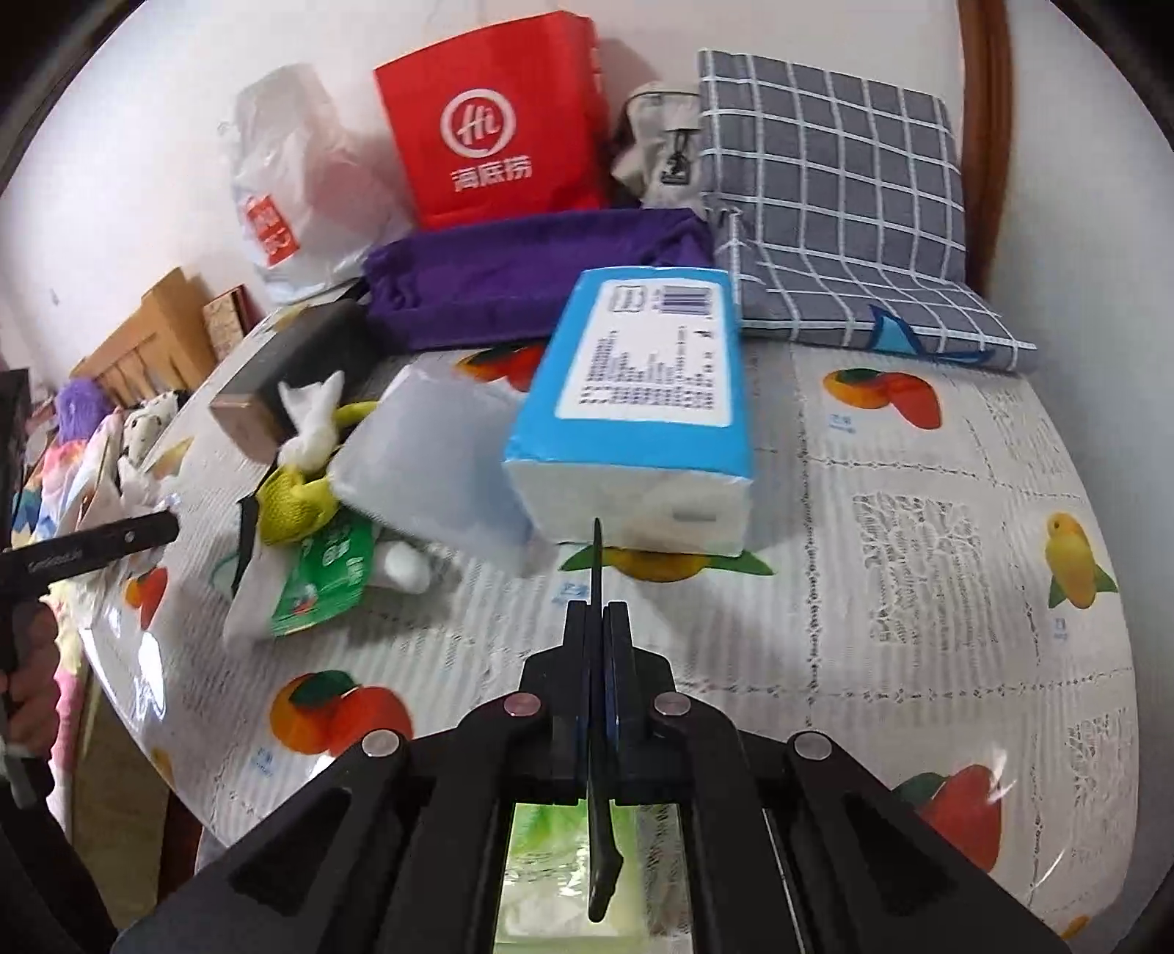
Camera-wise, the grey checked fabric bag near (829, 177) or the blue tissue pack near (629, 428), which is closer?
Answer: the blue tissue pack
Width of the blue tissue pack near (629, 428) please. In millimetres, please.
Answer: about 84 mm
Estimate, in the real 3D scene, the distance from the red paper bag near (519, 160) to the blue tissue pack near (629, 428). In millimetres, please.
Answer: about 414 mm
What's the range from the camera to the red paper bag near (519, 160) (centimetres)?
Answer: about 37.9 cm
